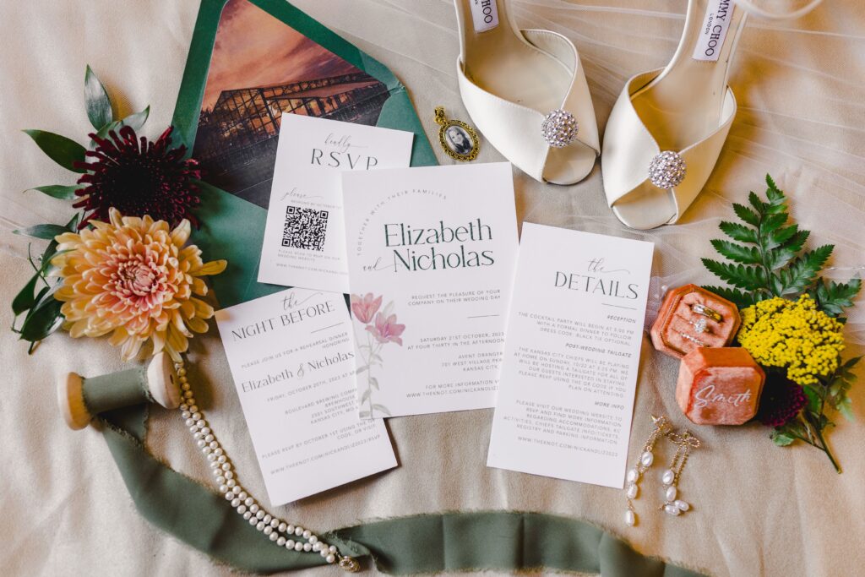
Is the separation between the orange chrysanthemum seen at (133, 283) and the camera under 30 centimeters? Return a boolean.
False
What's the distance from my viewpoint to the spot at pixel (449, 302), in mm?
466 millimeters
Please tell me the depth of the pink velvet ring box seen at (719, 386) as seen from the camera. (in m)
0.428 meters
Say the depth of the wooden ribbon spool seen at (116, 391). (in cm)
43.9 centimeters
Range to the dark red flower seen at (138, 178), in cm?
44.2 centimeters
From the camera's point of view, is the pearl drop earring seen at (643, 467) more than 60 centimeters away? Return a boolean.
False
